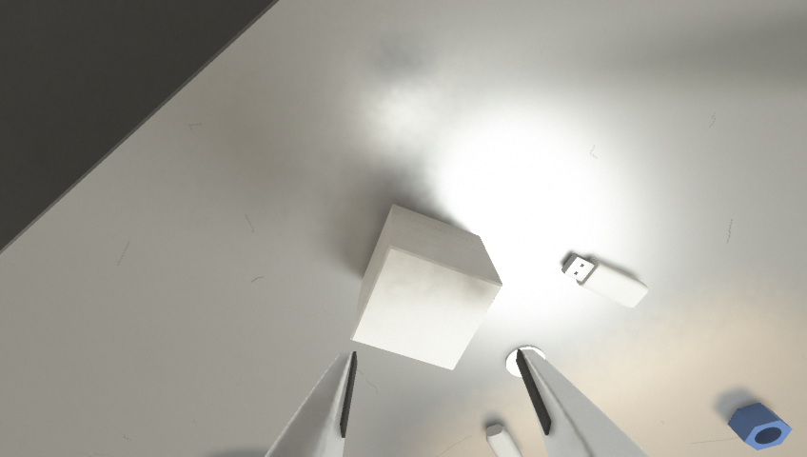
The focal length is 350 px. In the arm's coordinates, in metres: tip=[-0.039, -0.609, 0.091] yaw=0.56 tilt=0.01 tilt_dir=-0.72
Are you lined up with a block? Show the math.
Block: at (424, 289)
Going straight down, the gripper lands at: (431, 317)
Gap right in the image ≈ -0.003 m
Gap up in the image ≈ 0.014 m
Image right, in the arm's axes = (cos(yaw), sin(yaw)) = (cos(0.56), sin(0.56)) = (0.847, 0.531)
Image up, in the arm's axes = (-sin(yaw), cos(yaw)) = (-0.531, 0.847)
Move = gap right * image right + gap up * image up = -0.003 * (0.847, 0.531) + 0.014 * (-0.531, 0.847) = (-0.010, 0.010) m
Goal = tip + move = (-0.039, -0.609) + (-0.010, 0.010) = (-0.049, -0.599) m
Distance to move = sqrt((-0.010)^2 + 0.010^2) = 0.014 m
Lined up (within 0.02 m)? 0.014 < 0.02, so yes
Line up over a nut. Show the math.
Nut: at (755, 423)
Going straight down, the gripper lands at: (431, 317)
Gap right in the image ≈ 0.216 m
Gap up in the image ≈ -0.120 m
Image right, in the arm's axes = (cos(yaw), sin(yaw)) = (cos(0.56), sin(0.56)) = (0.847, 0.531)
Image up, in the arm's axes = (-sin(yaw), cos(yaw)) = (-0.531, 0.847)
Move = gap right * image right + gap up * image up = 0.216 * (0.847, 0.531) + (-0.120) * (-0.531, 0.847) = (0.247, 0.013) m
Goal = tip + move = (-0.039, -0.609) + (0.247, 0.013) = (0.208, -0.596) m
Distance to move = sqrt(0.247^2 + 0.013^2) = 0.247 m
Lined up to begin with (within 0.02 m)? 0.247 >= 0.02, so no
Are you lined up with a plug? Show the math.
Plug: at (605, 280)
Going straight down, the gripper lands at: (431, 317)
Gap right in the image ≈ 0.097 m
Gap up in the image ≈ -0.009 m (measured parallel to the ground, though from here the point appears above the landing spot)
Image right, in the arm's axes = (cos(yaw), sin(yaw)) = (cos(0.56), sin(0.56)) = (0.847, 0.531)
Image up, in the arm's axes = (-sin(yaw), cos(yaw)) = (-0.531, 0.847)
Move = gap right * image right + gap up * image up = 0.097 * (0.847, 0.531) + (-0.009) * (-0.531, 0.847) = (0.087, 0.044) m
Goal = tip + move = (-0.039, -0.609) + (0.087, 0.044) = (0.048, -0.565) m
Distance to move = sqrt(0.087^2 + 0.044^2) = 0.097 m
Lined up (within 0.02 m)? 0.097 >= 0.02, so no
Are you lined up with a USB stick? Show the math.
USB stick: at (501, 442)
Going straight down, the gripper lands at: (431, 317)
Gap right in the image ≈ 0.052 m
Gap up in the image ≈ -0.137 m
Image right, in the arm's axes = (cos(yaw), sin(yaw)) = (cos(0.56), sin(0.56)) = (0.847, 0.531)
Image up, in the arm's axes = (-sin(yaw), cos(yaw)) = (-0.531, 0.847)
Move = gap right * image right + gap up * image up = 0.052 * (0.847, 0.531) + (-0.137) * (-0.531, 0.847) = (0.117, -0.088) m
Goal = tip + move = (-0.039, -0.609) + (0.117, -0.088) = (0.078, -0.697) m
Distance to move = sqrt(0.117^2 + (-0.088)^2) = 0.146 m
Lined up (within 0.02 m)? 0.146 >= 0.02, so no
